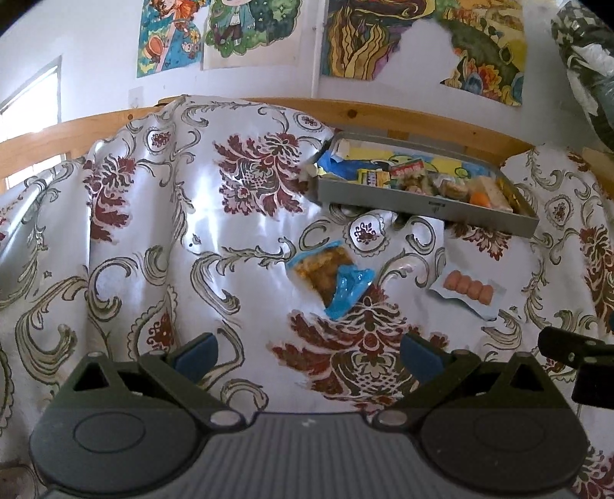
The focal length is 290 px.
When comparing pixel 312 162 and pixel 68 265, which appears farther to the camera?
pixel 312 162

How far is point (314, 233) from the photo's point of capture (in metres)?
0.392

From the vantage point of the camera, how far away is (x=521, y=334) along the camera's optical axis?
0.243m

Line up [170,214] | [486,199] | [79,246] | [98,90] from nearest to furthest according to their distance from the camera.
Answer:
[79,246]
[170,214]
[486,199]
[98,90]

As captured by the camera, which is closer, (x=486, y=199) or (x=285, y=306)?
(x=285, y=306)

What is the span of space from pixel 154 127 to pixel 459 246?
0.517 m

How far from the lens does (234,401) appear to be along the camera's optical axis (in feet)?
0.493

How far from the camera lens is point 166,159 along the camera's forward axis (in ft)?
1.187

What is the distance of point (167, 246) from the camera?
284mm

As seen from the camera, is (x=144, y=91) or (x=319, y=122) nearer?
(x=319, y=122)

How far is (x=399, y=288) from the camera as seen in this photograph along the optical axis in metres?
0.314

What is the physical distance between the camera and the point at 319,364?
0.214m

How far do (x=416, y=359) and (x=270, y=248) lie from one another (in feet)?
0.808

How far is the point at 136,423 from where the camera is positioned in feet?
0.162

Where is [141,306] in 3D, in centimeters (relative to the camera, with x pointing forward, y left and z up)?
(22.9, 15.6, -3.7)

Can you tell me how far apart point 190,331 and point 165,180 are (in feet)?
0.822

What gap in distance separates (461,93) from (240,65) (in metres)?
0.561

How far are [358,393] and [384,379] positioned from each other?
29 millimetres

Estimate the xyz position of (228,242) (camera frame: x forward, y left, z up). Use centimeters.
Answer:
(31.8, 9.3, 2.8)

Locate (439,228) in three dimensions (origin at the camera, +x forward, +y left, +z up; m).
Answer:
(0.366, -0.181, 0.053)

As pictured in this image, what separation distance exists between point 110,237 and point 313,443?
29.6 cm

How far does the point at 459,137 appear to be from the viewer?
0.536 metres

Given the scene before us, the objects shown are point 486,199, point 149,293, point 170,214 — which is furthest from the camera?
point 486,199
